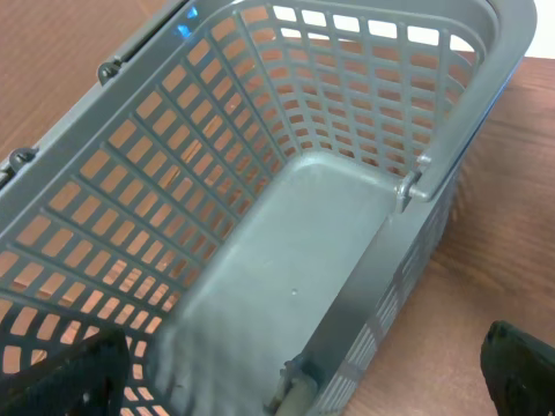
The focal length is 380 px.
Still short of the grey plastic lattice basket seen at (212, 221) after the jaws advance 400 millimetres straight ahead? No.
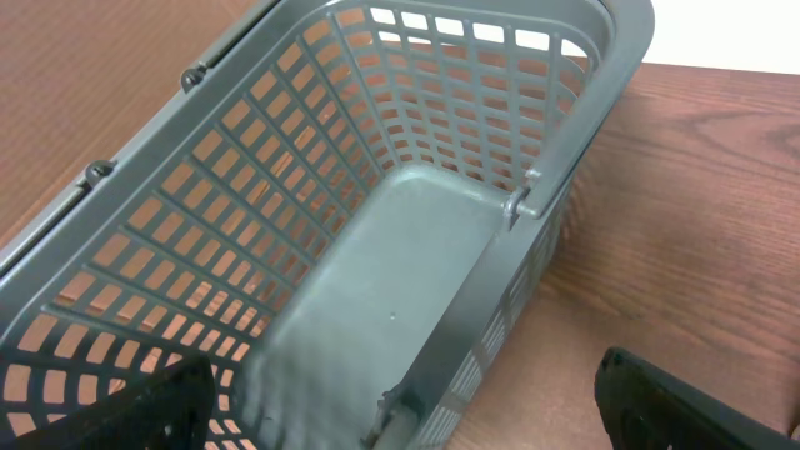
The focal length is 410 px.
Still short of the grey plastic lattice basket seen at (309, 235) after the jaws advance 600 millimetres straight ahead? No.
